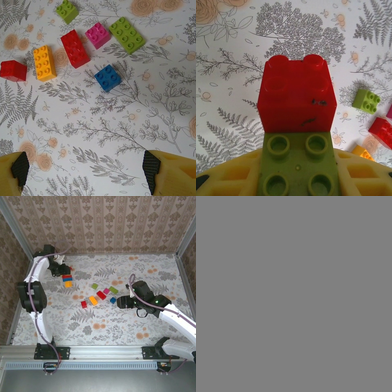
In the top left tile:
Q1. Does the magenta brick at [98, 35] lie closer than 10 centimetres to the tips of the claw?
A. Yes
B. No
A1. B

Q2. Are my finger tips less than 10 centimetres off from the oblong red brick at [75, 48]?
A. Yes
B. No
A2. B

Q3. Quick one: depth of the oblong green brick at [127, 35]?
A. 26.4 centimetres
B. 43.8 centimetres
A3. A

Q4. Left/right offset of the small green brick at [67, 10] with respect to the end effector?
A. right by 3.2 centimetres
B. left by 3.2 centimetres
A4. B

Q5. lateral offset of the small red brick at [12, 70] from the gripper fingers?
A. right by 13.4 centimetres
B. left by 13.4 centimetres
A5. B

